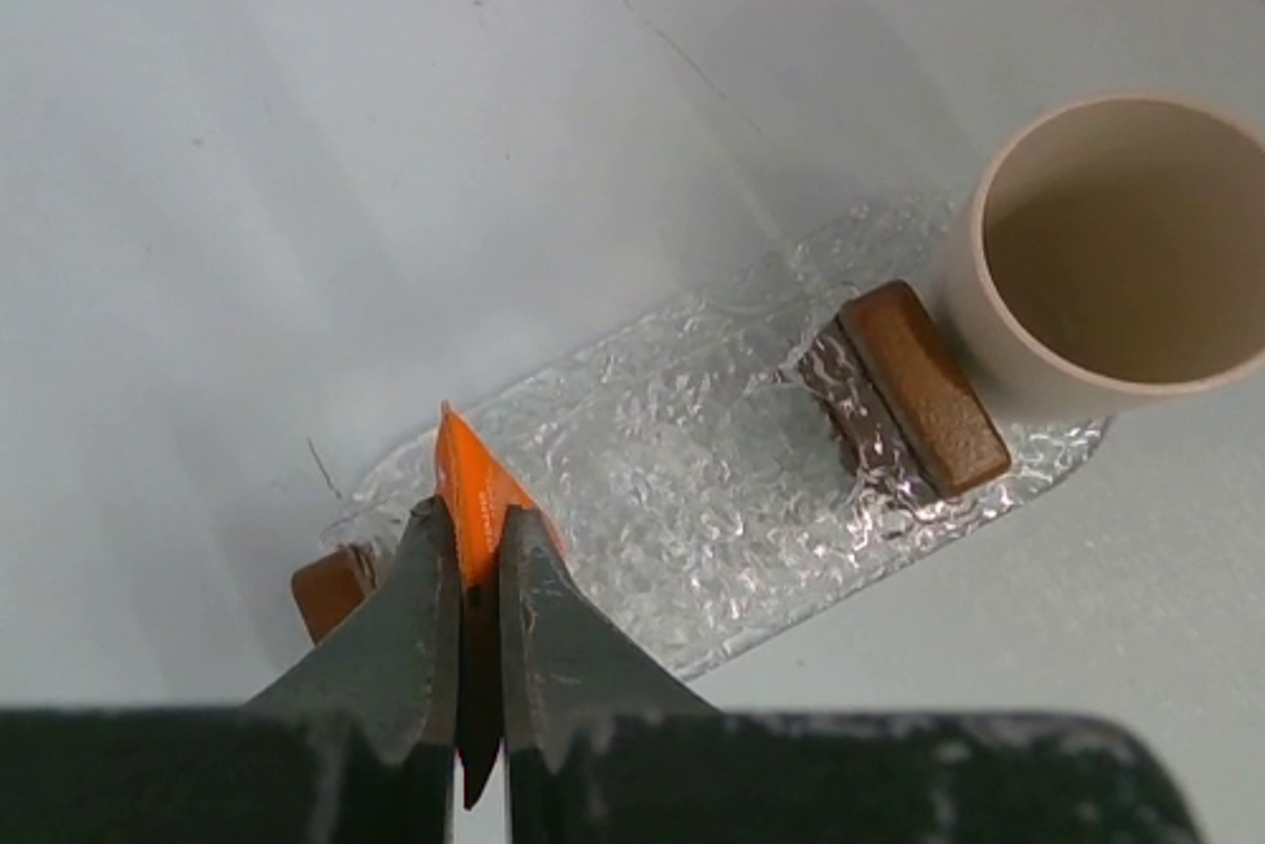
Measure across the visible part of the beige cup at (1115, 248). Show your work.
Actual span ≈ 8.0 cm
Opposite edges: (1115, 97), (1115, 414)
Span in the image = 414 - 97 = 317 px
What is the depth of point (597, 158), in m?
0.375
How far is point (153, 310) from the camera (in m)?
0.385
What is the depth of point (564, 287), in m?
0.366
